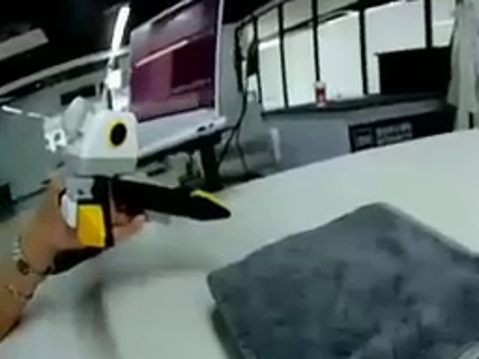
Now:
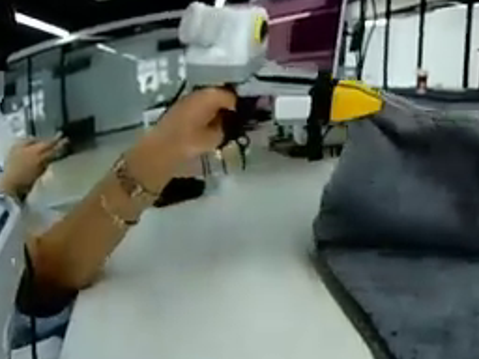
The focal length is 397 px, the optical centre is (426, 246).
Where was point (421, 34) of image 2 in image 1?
[316, 48]
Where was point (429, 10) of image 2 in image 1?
[321, 22]
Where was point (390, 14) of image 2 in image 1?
[283, 32]
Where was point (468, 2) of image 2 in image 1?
[360, 9]
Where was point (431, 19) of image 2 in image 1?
[324, 31]
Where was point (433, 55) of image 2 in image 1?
[329, 66]
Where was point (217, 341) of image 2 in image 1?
out of view
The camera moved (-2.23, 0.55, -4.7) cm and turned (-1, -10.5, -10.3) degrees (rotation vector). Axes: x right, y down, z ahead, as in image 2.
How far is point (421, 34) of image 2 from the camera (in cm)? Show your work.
Same point in image 1: (316, 48)
Lens distortion: too large to triangulate
Depth by eye: about 486.6 cm
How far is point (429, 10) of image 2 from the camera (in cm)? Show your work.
Same point in image 1: (321, 22)
Lens distortion: too large to triangulate
Depth by eye: about 462.2 cm
